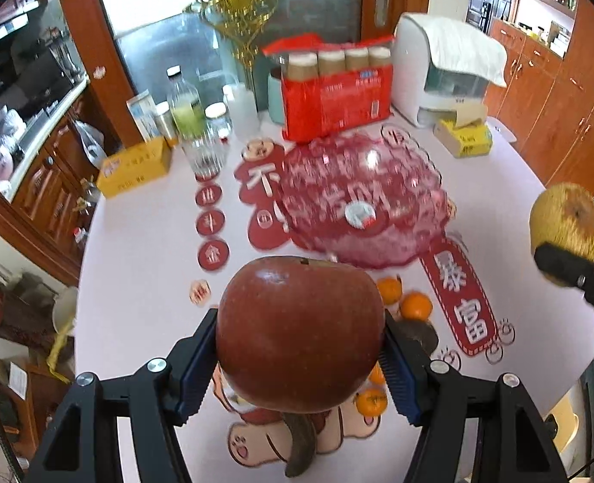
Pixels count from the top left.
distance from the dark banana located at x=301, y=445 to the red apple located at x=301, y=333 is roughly 11.0 inches
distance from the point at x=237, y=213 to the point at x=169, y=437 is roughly 17.3 inches
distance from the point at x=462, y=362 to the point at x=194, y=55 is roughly 32.3 inches
